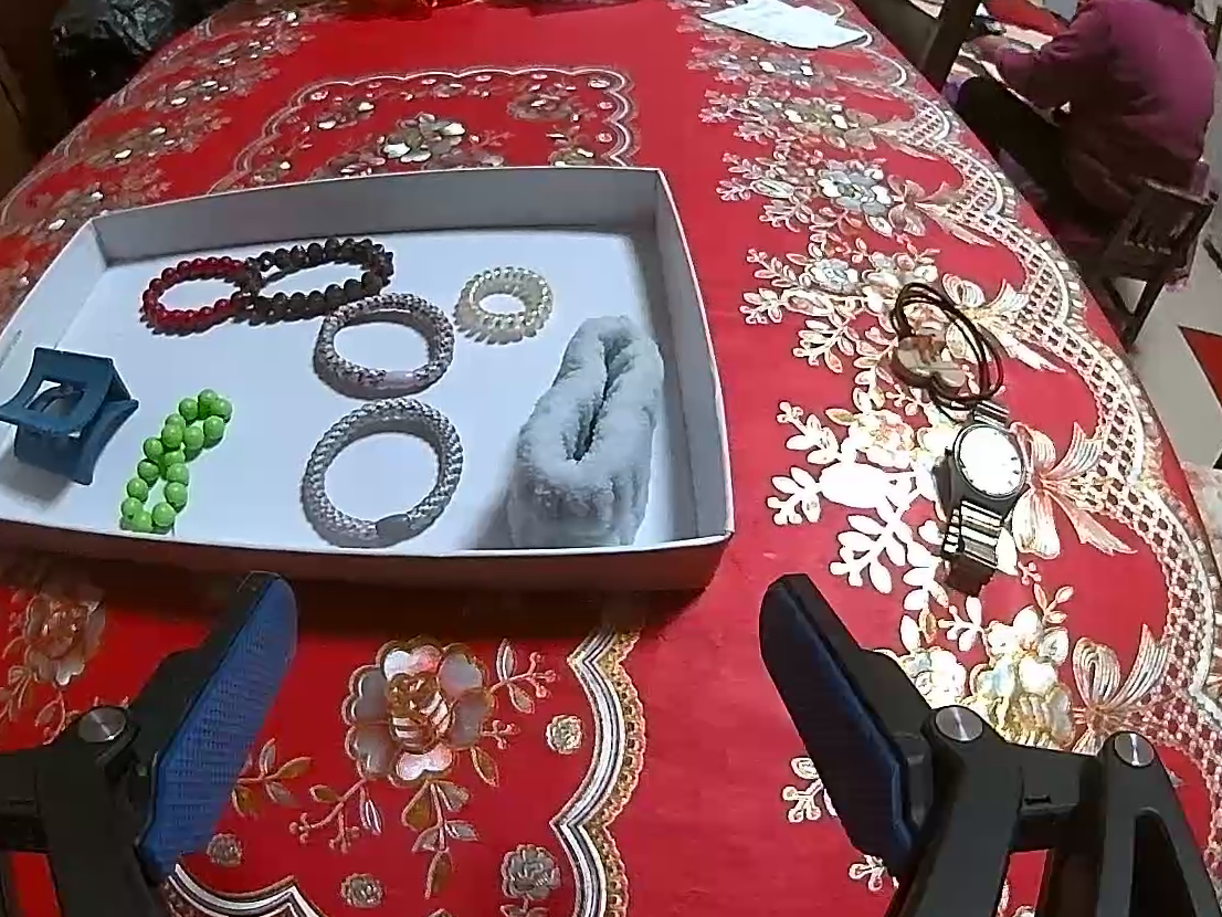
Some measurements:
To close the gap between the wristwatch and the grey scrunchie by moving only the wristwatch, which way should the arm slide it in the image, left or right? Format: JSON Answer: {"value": "left"}
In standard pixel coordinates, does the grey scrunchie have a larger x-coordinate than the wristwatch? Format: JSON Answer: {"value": "no"}
